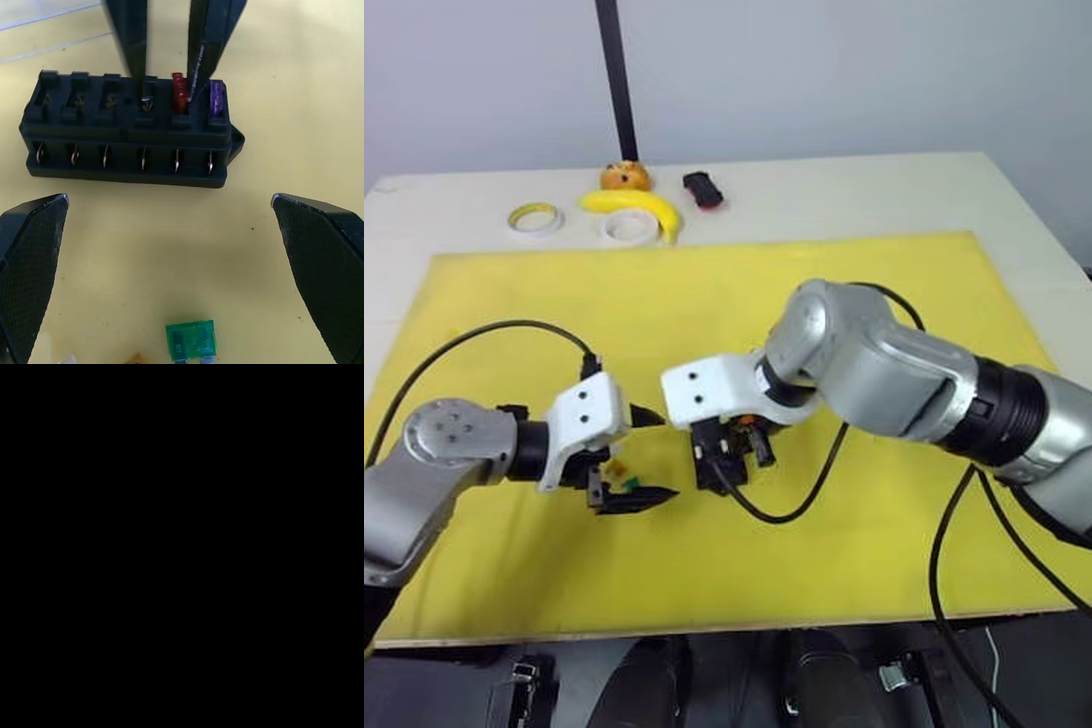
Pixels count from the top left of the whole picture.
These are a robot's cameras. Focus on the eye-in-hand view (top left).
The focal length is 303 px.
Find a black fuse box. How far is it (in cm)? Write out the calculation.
Location: (127, 128)
Endpoints: (22, 121), (243, 136)
Size in pixels = sqrt((243 - 22)**2 + (136 - 121)**2) = 222 px
Actual size ~ 9.8 cm
Distance = focal length * actual size / size in pixels = 303 * 9.8 / 222 = 13.4 cm
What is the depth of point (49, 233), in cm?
8.5
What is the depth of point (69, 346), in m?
0.108
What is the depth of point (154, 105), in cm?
12.7
